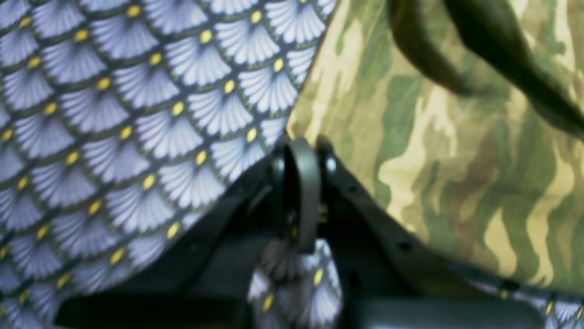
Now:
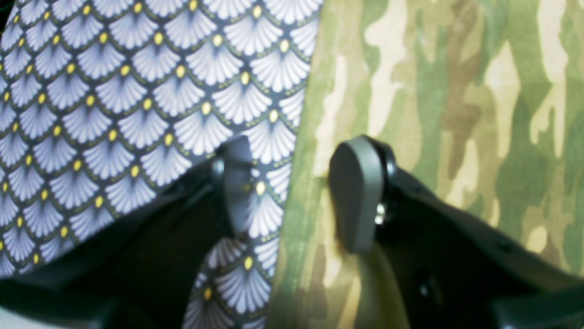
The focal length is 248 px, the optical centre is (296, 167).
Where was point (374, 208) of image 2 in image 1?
moved
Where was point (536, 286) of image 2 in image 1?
on the gripper
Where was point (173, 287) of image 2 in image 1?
on the gripper
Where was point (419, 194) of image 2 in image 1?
on the gripper
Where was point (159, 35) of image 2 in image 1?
out of view
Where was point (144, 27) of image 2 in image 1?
out of view
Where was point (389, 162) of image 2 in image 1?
moved
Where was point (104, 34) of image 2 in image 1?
out of view
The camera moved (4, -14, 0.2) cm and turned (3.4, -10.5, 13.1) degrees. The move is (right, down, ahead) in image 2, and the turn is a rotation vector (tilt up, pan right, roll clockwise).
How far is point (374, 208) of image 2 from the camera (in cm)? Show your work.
Same point in image 1: it moved, so can't triangulate
Estimated depth ≈ 8.5 cm
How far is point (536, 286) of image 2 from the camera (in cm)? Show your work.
Same point in image 1: it moves with the camera, so can't triangulate
Estimated depth ≈ 4.5 cm
